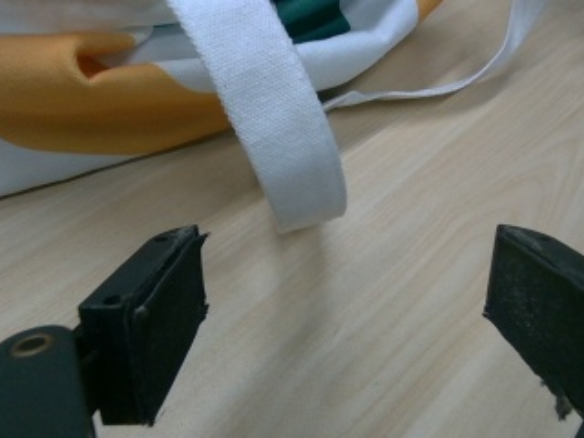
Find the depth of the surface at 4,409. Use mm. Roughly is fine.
roughly 52 millimeters

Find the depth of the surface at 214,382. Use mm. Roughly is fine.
roughly 136 millimeters

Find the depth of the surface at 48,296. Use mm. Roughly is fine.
roughly 153 millimeters

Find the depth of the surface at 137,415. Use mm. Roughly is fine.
roughly 70 millimeters

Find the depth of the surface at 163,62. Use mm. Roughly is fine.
roughly 142 millimeters

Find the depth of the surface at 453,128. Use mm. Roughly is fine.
roughly 220 millimeters

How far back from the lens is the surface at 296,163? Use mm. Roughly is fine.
roughly 108 millimeters

